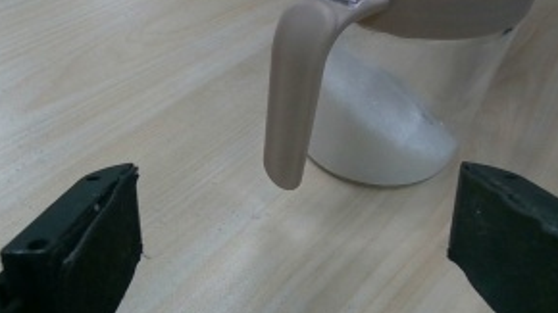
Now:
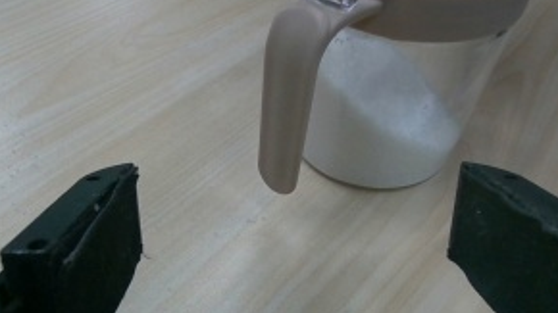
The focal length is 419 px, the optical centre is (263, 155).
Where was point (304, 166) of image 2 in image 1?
[309, 162]
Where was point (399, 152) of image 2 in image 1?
[403, 150]
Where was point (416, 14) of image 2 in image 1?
[423, 11]
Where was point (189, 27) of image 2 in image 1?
[194, 25]
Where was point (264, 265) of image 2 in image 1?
[268, 261]
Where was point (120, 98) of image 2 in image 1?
[125, 94]
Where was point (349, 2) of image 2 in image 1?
out of view
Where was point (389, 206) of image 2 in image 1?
[393, 203]
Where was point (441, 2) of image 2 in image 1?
[448, 0]
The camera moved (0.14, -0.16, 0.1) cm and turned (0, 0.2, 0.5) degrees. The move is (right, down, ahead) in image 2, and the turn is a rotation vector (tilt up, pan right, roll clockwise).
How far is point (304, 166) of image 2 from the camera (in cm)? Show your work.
Match in image 1: (309, 162)
Lens distortion: small
Corrected for the turn = (309, 162) rotated by (0, -0.2, -0.5) degrees = (308, 162)
Shift in x = 308 - 304 = 4 px, too small to triangulate
Depth by eye ≈ 19.8 cm
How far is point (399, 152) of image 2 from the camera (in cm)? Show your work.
Match in image 1: (403, 150)
Lens distortion: small
Corrected for the turn = (403, 150) rotated by (0, -0.2, -0.5) degrees = (401, 149)
Shift in y = 149 - 152 = -3 px, too small to triangulate
Depth by eye ≈ 17.2 cm
